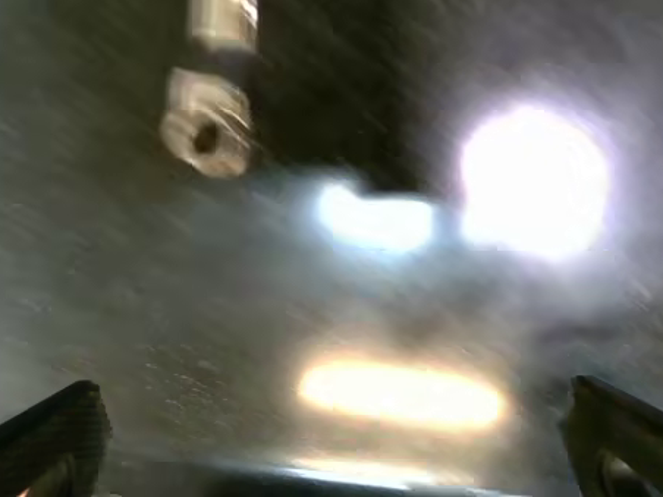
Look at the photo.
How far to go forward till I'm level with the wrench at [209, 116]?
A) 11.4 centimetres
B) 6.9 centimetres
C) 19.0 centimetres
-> B) 6.9 centimetres
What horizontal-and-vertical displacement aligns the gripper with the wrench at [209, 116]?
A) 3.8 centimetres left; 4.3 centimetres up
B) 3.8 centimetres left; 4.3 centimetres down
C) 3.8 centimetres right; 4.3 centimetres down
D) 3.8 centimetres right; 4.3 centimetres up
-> A) 3.8 centimetres left; 4.3 centimetres up
